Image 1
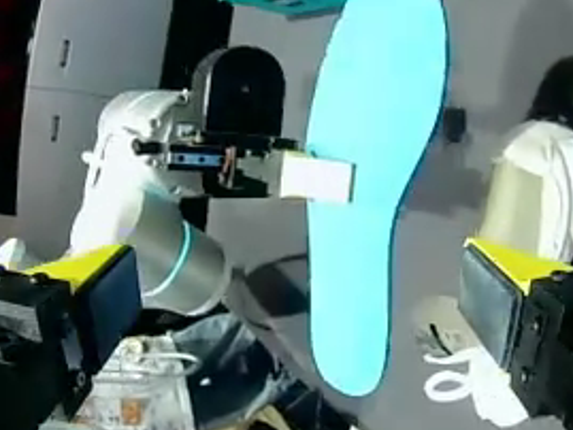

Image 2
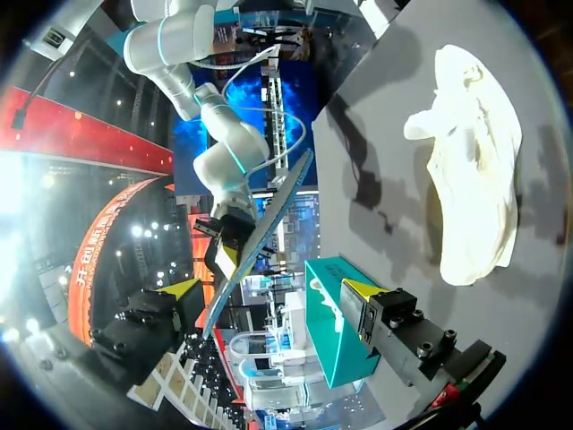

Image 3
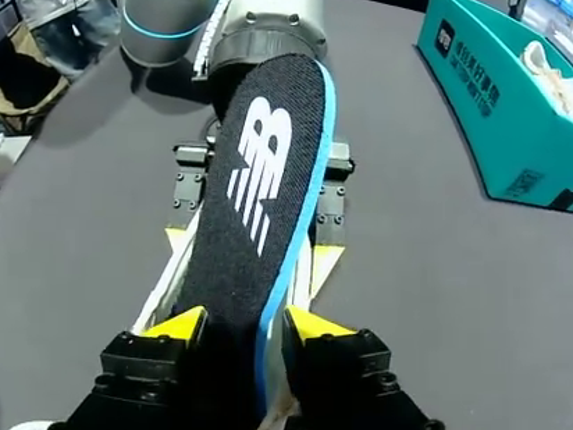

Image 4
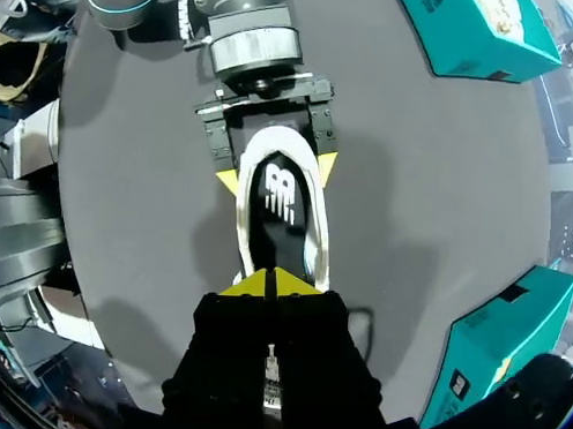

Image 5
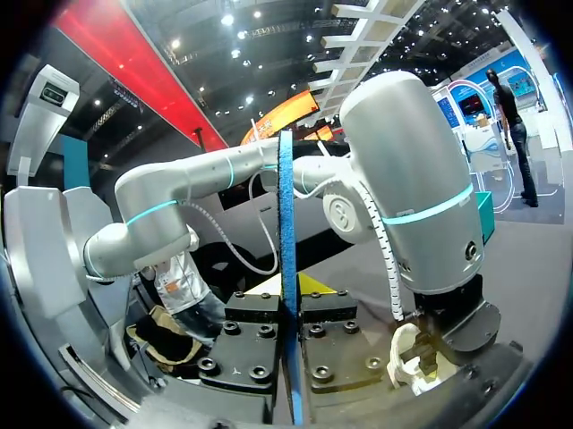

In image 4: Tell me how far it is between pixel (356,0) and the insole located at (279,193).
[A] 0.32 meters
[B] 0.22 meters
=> [A] 0.32 meters
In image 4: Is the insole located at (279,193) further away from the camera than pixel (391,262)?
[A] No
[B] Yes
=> [A] No
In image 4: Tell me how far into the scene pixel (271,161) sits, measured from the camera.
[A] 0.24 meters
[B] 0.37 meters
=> [A] 0.24 meters
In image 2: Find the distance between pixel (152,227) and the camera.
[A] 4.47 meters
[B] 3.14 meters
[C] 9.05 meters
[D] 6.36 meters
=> [A] 4.47 meters
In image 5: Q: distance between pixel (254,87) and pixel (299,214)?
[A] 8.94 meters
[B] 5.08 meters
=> [B] 5.08 meters
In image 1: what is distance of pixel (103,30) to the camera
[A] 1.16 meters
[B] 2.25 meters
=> [B] 2.25 meters
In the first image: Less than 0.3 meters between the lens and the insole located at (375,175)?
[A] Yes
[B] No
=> [A] Yes
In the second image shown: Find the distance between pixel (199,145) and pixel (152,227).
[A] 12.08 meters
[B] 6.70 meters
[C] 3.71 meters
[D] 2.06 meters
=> [C] 3.71 meters
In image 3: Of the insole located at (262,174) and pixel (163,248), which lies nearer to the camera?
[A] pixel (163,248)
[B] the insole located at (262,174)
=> [B] the insole located at (262,174)
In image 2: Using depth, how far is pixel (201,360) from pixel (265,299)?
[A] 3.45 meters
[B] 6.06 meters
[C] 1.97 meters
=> [A] 3.45 meters
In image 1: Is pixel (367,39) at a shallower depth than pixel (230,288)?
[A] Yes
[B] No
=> [A] Yes
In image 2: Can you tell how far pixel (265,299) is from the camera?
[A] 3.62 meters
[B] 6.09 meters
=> [B] 6.09 meters
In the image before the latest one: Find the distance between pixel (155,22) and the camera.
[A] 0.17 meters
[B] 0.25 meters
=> [B] 0.25 meters
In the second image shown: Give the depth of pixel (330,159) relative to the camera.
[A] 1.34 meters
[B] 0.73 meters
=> [B] 0.73 meters
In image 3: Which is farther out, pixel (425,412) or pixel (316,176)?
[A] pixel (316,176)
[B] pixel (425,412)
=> [B] pixel (425,412)
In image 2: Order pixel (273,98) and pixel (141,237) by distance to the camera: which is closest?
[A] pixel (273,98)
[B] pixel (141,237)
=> [A] pixel (273,98)
